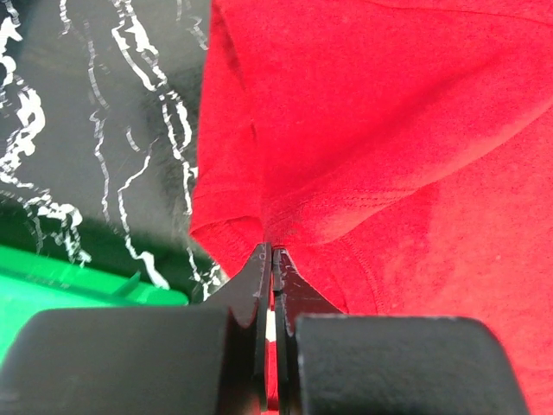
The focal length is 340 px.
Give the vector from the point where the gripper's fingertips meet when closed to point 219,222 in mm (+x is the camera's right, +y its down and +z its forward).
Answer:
(-36, -11, 73)

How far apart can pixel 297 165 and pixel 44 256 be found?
0.197 metres

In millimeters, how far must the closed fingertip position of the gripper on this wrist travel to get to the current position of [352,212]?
54

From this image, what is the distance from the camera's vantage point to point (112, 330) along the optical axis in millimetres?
33

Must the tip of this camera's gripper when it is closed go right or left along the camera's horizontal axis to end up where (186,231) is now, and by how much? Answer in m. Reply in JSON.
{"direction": "left", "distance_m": 0.062}

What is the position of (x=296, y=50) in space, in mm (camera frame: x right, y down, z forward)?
(11, -93, 196)

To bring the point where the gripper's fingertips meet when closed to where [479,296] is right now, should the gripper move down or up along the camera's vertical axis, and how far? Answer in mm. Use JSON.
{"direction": "down", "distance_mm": 40}

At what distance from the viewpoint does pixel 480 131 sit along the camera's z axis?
0.176 metres

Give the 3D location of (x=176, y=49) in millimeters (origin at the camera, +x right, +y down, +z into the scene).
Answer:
(-64, -102, 212)

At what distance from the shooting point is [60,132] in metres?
0.226

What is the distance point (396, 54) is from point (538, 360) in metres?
0.237

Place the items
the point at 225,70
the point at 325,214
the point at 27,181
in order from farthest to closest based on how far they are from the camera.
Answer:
the point at 27,181 > the point at 225,70 > the point at 325,214

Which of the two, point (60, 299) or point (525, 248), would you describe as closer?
point (60, 299)

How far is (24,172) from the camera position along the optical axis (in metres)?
0.233

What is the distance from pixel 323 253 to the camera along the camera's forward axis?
0.225m

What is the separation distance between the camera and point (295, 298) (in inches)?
3.41

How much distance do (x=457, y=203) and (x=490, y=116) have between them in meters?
0.066

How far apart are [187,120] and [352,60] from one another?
0.358 feet

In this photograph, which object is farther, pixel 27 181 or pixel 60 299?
pixel 27 181

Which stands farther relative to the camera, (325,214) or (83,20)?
(83,20)

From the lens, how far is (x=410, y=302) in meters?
0.236

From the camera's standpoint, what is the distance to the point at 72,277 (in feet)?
0.707

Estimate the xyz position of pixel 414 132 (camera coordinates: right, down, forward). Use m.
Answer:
(0.072, -0.041, 0.177)

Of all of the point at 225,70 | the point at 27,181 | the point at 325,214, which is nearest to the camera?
the point at 325,214

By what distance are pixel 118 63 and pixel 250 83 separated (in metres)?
0.089

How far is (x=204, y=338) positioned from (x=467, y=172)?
9.00 inches

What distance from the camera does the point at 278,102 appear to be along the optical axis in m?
0.199
